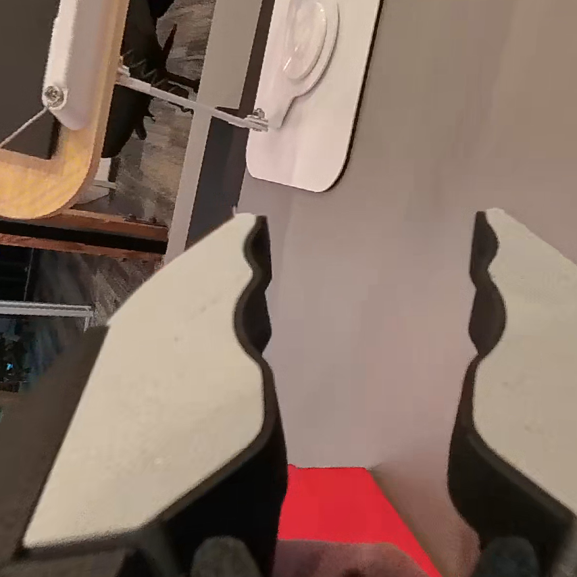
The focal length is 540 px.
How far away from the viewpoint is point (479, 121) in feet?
0.899

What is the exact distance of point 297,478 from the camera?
0.990ft

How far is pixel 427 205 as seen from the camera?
1.000 feet

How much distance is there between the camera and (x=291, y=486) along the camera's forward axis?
294 mm
